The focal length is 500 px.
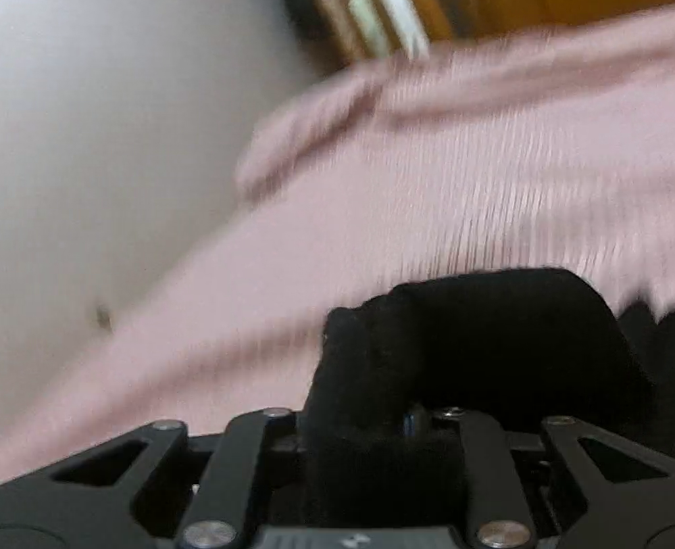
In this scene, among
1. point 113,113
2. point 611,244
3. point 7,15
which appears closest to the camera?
point 611,244

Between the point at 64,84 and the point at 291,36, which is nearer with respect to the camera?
the point at 64,84

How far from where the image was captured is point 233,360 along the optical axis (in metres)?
0.400

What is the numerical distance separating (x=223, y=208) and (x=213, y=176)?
0.155 meters

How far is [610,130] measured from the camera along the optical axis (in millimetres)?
460

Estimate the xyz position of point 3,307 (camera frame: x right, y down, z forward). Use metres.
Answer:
(-1.060, 0.100, 1.327)

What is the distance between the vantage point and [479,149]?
1.955 ft

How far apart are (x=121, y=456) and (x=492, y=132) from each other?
0.667 metres

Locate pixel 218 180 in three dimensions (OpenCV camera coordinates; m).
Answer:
(-0.549, -0.431, 2.238)

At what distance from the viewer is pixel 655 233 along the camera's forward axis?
286 mm

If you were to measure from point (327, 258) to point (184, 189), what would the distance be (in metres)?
1.746

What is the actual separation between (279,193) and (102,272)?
1.090 m

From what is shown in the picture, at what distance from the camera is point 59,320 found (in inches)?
59.09

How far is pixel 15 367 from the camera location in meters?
1.333

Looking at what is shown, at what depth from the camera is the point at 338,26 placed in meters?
2.779

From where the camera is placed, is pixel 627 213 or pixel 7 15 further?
pixel 7 15

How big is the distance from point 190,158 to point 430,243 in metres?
1.918

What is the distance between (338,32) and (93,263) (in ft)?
6.511

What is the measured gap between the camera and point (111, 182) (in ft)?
5.726

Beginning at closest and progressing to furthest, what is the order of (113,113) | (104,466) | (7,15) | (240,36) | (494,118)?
1. (104,466)
2. (494,118)
3. (7,15)
4. (113,113)
5. (240,36)

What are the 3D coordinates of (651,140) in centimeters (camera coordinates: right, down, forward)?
(29.3, -12.7, 39.1)

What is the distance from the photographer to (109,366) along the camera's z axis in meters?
0.488

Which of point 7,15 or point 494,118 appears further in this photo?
point 7,15
